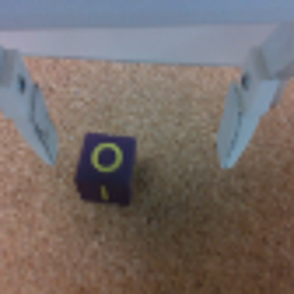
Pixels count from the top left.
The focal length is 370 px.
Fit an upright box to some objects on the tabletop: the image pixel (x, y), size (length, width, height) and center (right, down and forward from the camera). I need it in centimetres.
1. purple cube: [106, 166], [3.7, 3.6, 3.4], [-2.5, 1.7, 24.9] cm

